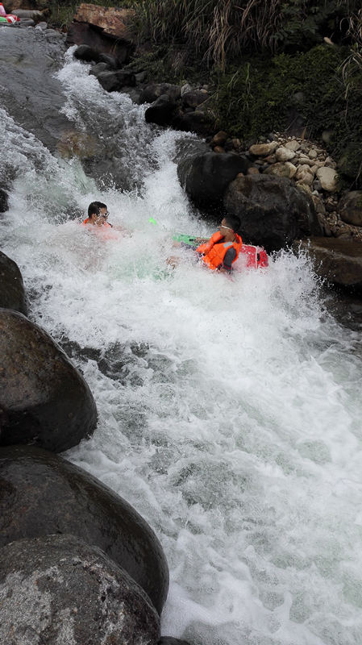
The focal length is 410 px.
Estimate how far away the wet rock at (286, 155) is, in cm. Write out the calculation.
Endpoints: (274, 154), (295, 154)
Physical size ~ 34.9 cm
Size in pixels = 295 - 274 = 21 px
Depth = focal length * physical size / size in pixels = 410 * 34.9 / 21 = 681.4 cm
